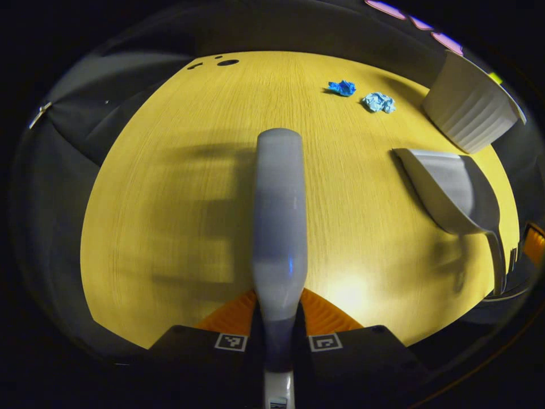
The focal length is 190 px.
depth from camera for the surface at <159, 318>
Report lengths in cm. 11.7 centimeters.
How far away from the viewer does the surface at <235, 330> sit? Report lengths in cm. 7.5 centimeters.
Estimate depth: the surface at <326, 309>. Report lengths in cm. 9.5 centimeters.
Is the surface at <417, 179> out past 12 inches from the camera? No.
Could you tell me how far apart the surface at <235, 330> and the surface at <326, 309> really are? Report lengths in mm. 59 millimeters.
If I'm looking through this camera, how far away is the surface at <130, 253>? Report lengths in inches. 5.5 inches.
